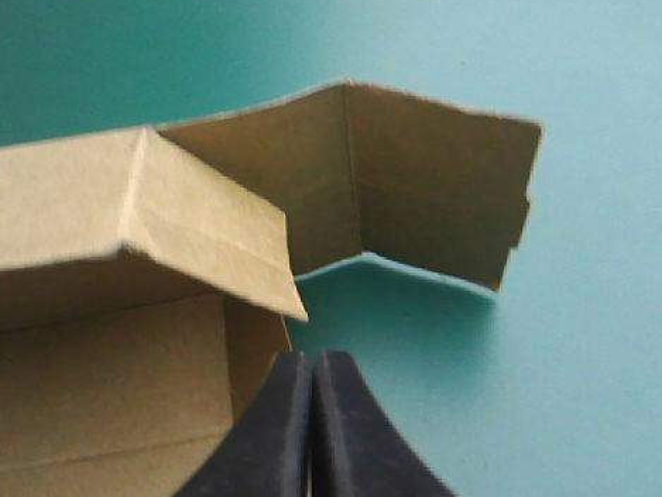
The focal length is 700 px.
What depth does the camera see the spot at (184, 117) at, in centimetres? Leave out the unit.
58.4
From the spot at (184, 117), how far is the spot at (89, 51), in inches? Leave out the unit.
5.3
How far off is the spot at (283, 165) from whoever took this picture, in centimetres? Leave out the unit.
39.6
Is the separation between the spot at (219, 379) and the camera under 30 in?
Yes
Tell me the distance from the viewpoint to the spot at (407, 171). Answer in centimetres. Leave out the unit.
41.1
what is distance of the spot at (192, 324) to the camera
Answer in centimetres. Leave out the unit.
43.9
